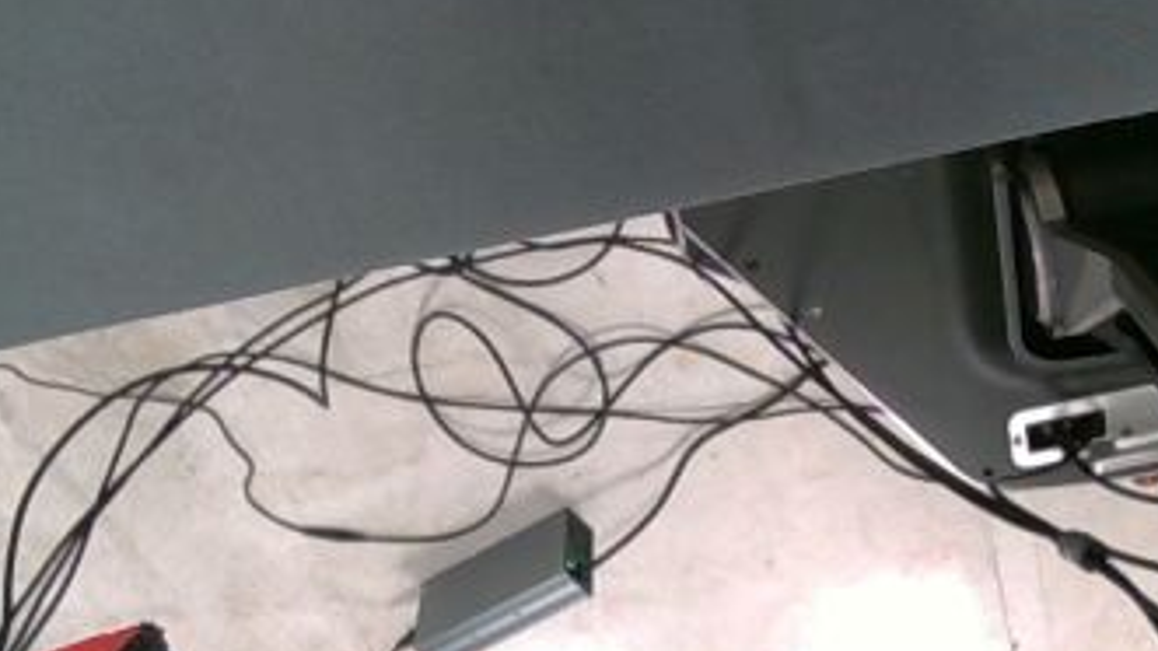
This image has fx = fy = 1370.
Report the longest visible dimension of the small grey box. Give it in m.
I'd put the small grey box at 0.20 meters.

